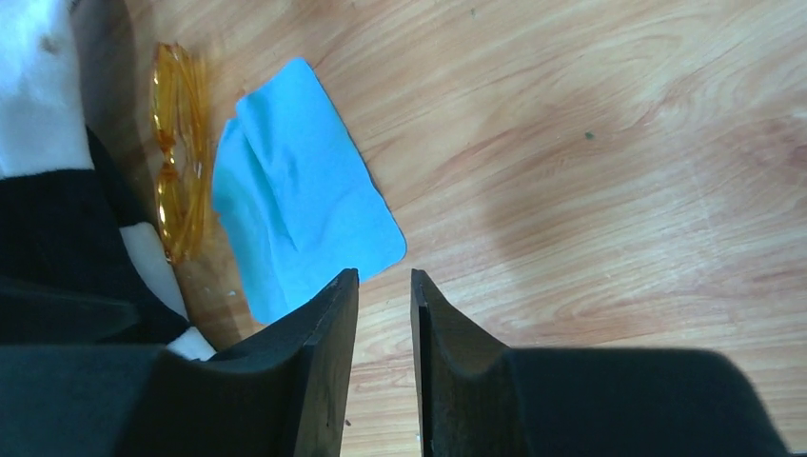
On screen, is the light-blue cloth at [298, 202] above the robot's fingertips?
yes
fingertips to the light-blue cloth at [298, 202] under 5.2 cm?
no
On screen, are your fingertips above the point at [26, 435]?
yes
